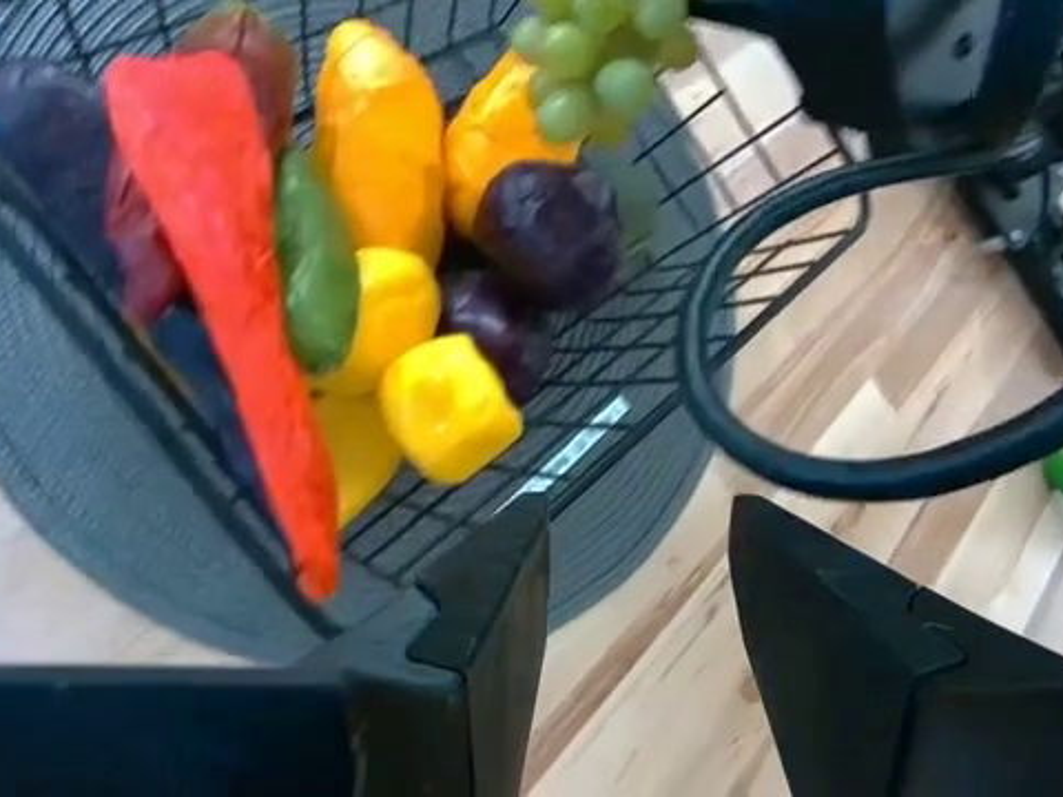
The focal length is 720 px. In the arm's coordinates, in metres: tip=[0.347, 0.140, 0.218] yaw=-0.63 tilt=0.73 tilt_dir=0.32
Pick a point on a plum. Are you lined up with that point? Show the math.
Plum: at (545, 224)
Spot straight below the gripper: (365, 557)
Offset right in the picture ≈ 0.042 m
Offset up in the picture ≈ 0.125 m
Picture right, in the arm's axes = (cos(yaw), sin(yaw)) = (cos(-0.63), sin(-0.63)) = (0.808, -0.589)
Picture up, in the arm's axes = (-sin(yaw), cos(yaw)) = (0.589, 0.808)
Move = offset right × picture right + offset up × picture up = 0.042 × (0.808, -0.589) + 0.125 × (0.589, 0.808) = (0.108, 0.076) m
Target = tip + move = (0.347, 0.140) + (0.108, 0.076) = (0.455, 0.216) m
Distance to move = √(0.108² + 0.076²) = 0.132 m
Lined up (within 0.02 m)? 0.132 ≥ 0.02, so no
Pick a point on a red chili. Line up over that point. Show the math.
Red chili: at (187, 125)
Spot straight below the gripper: (365, 557)
Offset right in the picture ≈ -0.077 m
Offset up in the picture ≈ 0.104 m
Picture right, in the arm's axes = (cos(yaw), sin(yaw)) = (cos(-0.63), sin(-0.63)) = (0.808, -0.589)
Picture up, in the arm's axes = (-sin(yaw), cos(yaw)) = (0.589, 0.808)
Move = offset right × picture right + offset up × picture up = -0.077 × (0.808, -0.589) + 0.104 × (0.589, 0.808) = (-0.001, 0.129) m
Target = tip + move = (0.347, 0.140) + (-0.001, 0.129) = (0.346, 0.269) m
Distance to move = √((-0.001)² + 0.129²) = 0.129 m
Already lined up (within 0.02 m)? 0.129 ≥ 0.02, so no
